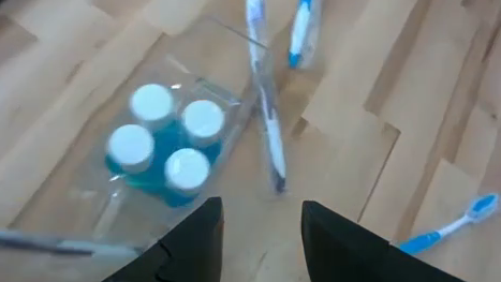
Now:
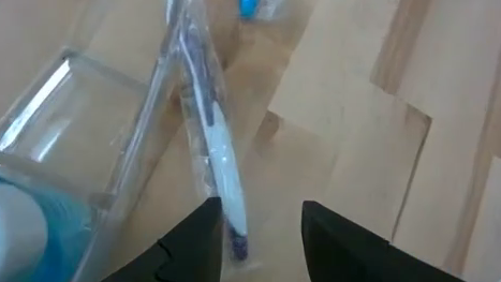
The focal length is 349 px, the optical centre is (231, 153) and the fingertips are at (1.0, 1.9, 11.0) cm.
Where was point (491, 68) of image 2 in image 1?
[444, 105]
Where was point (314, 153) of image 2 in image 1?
[325, 144]
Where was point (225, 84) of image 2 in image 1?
[279, 100]
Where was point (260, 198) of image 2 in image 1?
[293, 163]
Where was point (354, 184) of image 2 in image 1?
[346, 170]
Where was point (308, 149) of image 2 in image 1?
[321, 141]
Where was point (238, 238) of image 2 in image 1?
[280, 178]
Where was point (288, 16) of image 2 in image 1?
[316, 67]
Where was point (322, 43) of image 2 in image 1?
[335, 83]
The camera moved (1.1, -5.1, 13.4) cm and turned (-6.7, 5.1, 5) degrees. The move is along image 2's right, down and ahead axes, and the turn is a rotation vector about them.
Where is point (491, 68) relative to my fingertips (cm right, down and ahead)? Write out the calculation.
Match in image 1: (444, 105)
Lens distortion: small
Without the rotation = (444, 105) rotated by (6.7, -5.1, -5) degrees = (402, 49)
Disparity in x = 402 - 491 = -89 px
Pixels from centre = 402 - 231 = 171 px
Depth = (focal length * move right - pixels from centre * move ahead) / disparity = (349 * 1.1 - 171 * 13.4) / (-89) = (383.9 - 2291.4) / (-89) = -1907.5 / (-89) = 21.4 cm
Right of the camera: about 16.2 cm
Down from the camera: about -5.3 cm
Offset = (right, down, depth) - fingertips = (16.2, -5.3, 21.4) - (1.0, 1.9, 11.0) = (15.2, -7.2, 10.4) cm
If I closed now, would that point be between the fingertips? no
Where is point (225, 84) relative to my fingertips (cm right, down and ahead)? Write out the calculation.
Match in image 1: (279, 100)
Lens distortion: small
Without the rotation = (279, 100) rotated by (6.7, -5.1, -5) degrees = (242, 55)
Disparity in y = 55 - 84 = -29 px
Pixels from centre = 55 - 153 = -98 px
Depth = (focal length * move down - pixels from centre * move ahead) / disparity = (349 * (-5.1) - (-98) * 13.4) / (-29) = (-1779.9 - (-1313.2)) / (-29) = -466.7 / (-29) = 16.1 cm
Right of the camera = (x - centre x) * depth / focal length = (225 - 231) * 16.1 / 349 = -0.3 cm
Down from the camera = (y - centre y) * depth / focal length = (84 - 153) * 16.1 / 349 = -3.2 cm
Offset = (right, down, depth) - fingertips = (-0.3, -3.2, 16.1) - (1.0, 1.9, 11.0) = (-1.3, -5.1, 5.1) cm
If I closed now, would that point be between the fingertips? no
